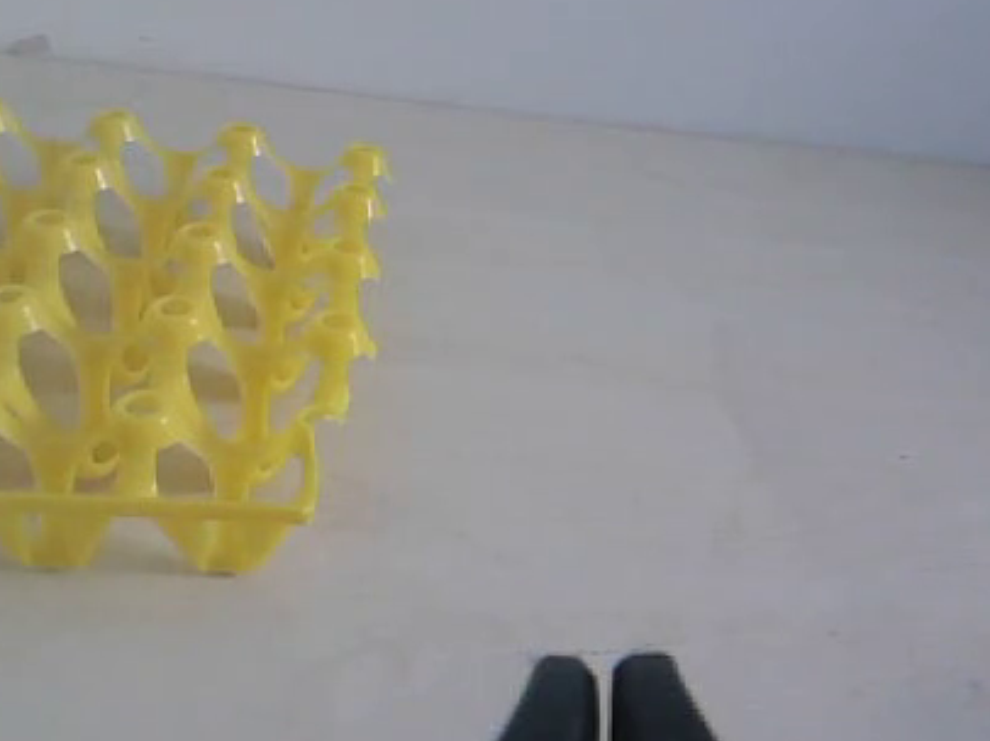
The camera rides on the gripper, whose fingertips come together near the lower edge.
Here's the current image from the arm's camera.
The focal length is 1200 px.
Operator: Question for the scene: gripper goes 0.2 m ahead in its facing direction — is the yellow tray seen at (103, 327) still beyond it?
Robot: Yes
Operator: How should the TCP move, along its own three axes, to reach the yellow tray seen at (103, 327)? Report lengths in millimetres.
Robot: 184 mm left, 50 mm down, 323 mm forward
